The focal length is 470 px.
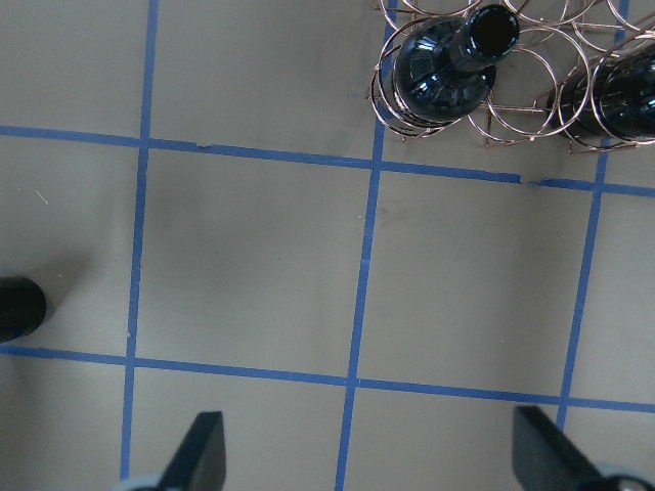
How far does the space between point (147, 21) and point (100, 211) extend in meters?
0.202

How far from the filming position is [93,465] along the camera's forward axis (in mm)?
535

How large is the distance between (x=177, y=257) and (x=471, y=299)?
321 mm

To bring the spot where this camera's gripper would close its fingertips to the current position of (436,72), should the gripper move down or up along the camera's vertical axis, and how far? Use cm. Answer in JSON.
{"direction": "up", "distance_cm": 17.3}

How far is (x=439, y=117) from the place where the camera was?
341 millimetres

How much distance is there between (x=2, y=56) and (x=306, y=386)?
0.472 metres

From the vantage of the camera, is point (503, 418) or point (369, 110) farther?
point (503, 418)

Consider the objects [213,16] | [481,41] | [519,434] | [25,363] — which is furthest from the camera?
[25,363]

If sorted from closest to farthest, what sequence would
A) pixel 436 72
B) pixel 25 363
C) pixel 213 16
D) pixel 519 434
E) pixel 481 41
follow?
pixel 519 434
pixel 481 41
pixel 436 72
pixel 213 16
pixel 25 363

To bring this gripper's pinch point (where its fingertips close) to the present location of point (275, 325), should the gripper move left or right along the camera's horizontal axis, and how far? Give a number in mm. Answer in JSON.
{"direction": "left", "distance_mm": 74}

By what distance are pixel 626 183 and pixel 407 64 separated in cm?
31.9

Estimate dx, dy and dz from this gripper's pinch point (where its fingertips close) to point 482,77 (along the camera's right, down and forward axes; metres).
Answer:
(0.091, -0.173, 0.162)

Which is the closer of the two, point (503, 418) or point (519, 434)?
point (519, 434)

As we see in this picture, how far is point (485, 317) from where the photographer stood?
51.7 centimetres

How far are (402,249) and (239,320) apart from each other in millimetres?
193

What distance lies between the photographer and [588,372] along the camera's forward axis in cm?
52.5

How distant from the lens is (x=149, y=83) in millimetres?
488

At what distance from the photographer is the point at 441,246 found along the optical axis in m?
0.508

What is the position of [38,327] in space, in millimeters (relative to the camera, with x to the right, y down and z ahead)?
(-324, 94, 517)

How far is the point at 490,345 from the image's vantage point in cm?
52.1

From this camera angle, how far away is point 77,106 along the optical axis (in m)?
0.491

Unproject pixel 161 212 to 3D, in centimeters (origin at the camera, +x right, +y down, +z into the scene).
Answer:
(-18.3, -3.2, 50.3)

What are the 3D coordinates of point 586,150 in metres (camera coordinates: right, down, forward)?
(0.266, -0.096, 0.495)

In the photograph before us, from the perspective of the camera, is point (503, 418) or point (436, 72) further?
point (503, 418)

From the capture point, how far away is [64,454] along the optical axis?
533 millimetres

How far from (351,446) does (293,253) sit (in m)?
0.229

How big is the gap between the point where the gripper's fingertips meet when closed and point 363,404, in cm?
38.8
